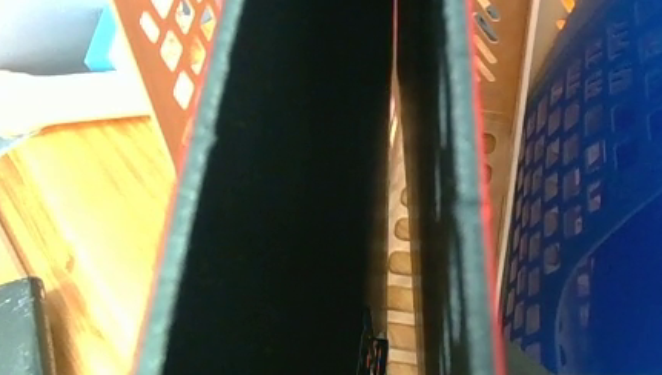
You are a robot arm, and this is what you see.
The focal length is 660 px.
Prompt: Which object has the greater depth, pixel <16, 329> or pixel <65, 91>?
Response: pixel <65, 91>

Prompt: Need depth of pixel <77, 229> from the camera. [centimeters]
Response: 48.2 cm

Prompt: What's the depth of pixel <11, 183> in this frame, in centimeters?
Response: 51.0 cm

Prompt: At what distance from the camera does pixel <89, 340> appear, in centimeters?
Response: 44.2 cm

